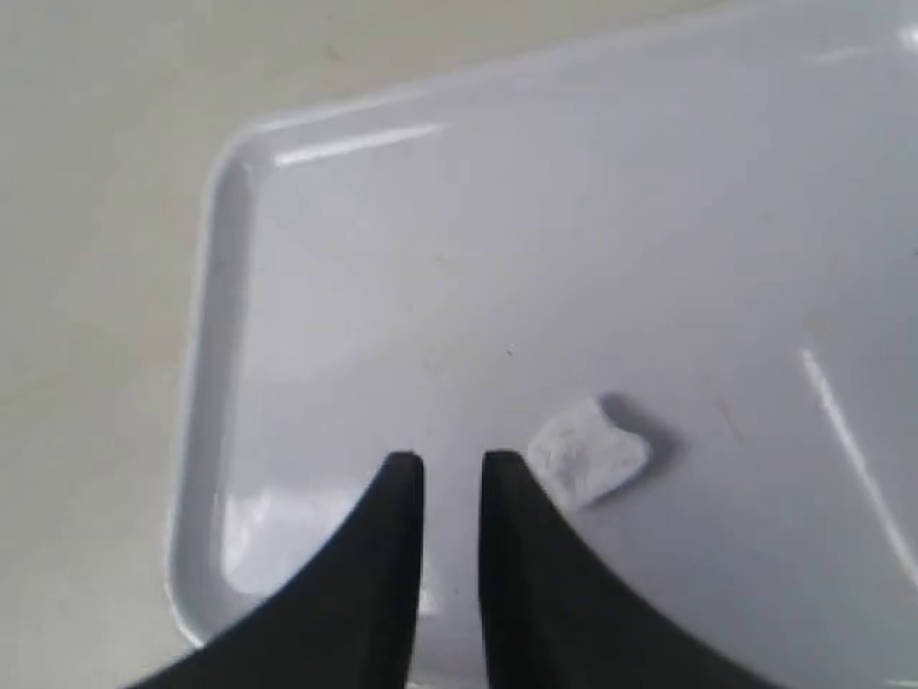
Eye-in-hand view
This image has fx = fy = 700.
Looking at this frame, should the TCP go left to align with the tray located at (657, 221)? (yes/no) No
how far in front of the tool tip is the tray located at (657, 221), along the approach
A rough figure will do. 4 in
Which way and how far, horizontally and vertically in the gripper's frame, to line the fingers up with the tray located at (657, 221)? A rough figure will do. Right 2 in / up 1 in
